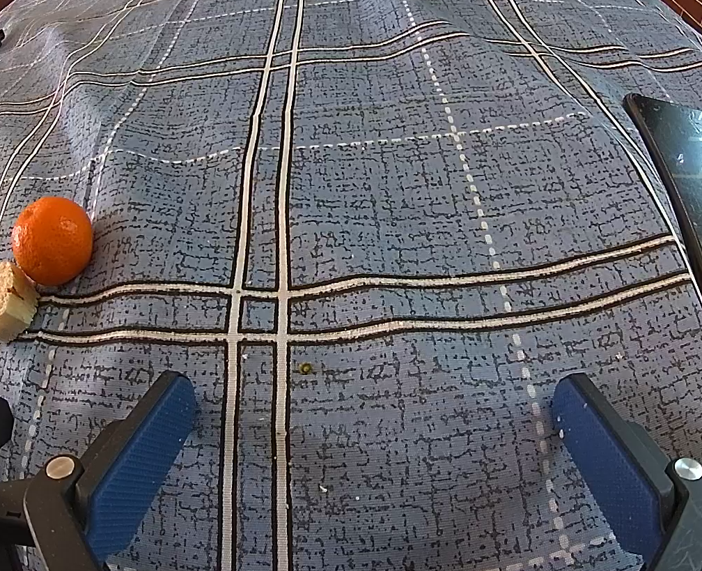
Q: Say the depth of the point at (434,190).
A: About 6.0 inches.
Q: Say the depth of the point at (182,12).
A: About 10.1 inches.
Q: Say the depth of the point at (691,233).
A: About 5.0 inches.
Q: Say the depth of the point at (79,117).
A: About 7.5 inches.
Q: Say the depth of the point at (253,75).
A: About 8.0 inches.
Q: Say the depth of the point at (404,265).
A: About 5.4 inches.
